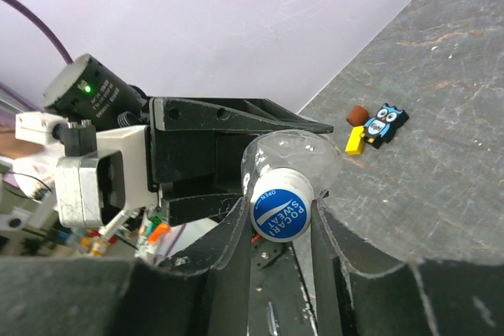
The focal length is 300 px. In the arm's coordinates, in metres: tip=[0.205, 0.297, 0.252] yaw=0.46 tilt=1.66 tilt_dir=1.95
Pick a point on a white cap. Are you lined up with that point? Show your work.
White cap: at (282, 199)
Where the gripper would land if lowered vertically: (283, 202)
Offset right in the image ~ 0.010 m
Offset up in the image ~ -0.011 m
Image right, in the arm's axes = (cos(yaw), sin(yaw)) = (cos(0.46), sin(0.46)) = (0.896, 0.444)
Image up, in the arm's axes = (-sin(yaw), cos(yaw)) = (-0.444, 0.896)
Move = offset right * image right + offset up * image up = 0.010 * (0.896, 0.444) + (-0.011) * (-0.444, 0.896) = (0.014, -0.005) m
Goal = tip + move = (0.205, 0.297) + (0.014, -0.005) = (0.219, 0.292) m
Length of the move = sqrt(0.014**2 + (-0.005)**2) = 0.015 m
Lined up (within 0.02 m)? 0.015 < 0.02, so yes
